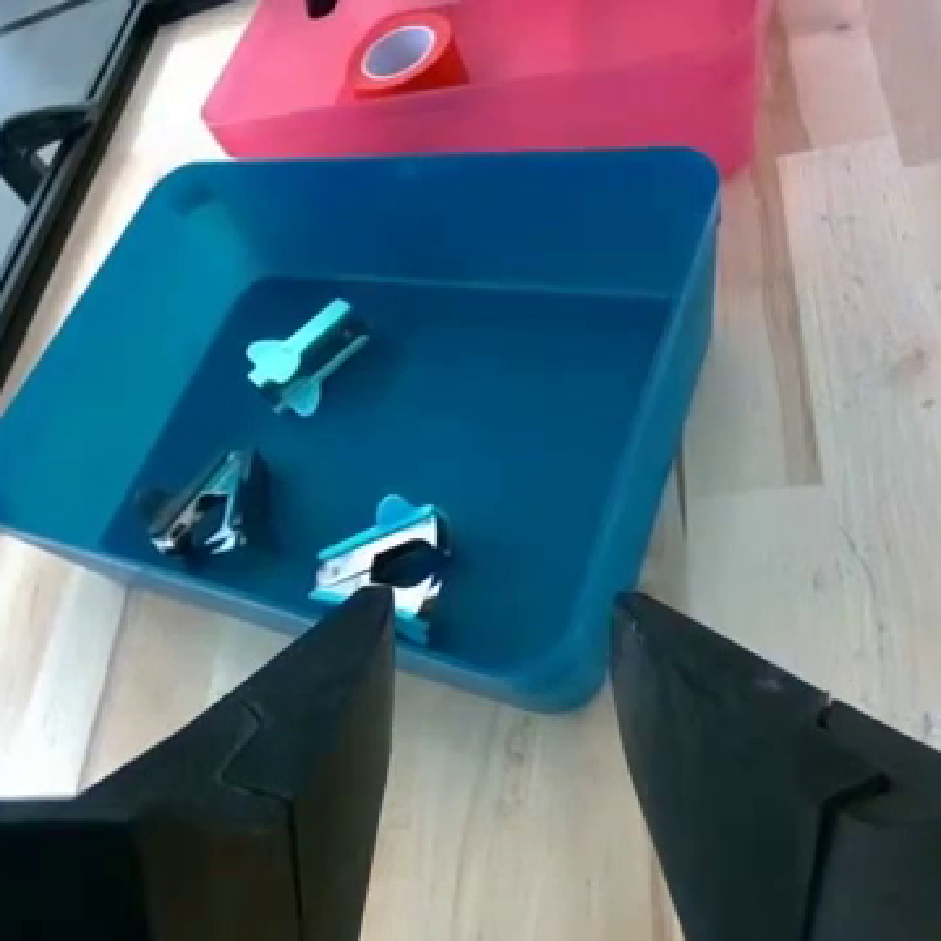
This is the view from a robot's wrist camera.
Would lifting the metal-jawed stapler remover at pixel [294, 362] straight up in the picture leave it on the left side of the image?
Yes
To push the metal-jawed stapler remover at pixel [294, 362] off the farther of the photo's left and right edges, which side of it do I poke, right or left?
Left
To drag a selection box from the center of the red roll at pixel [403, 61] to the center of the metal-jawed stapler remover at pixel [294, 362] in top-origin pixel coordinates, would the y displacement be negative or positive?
Positive
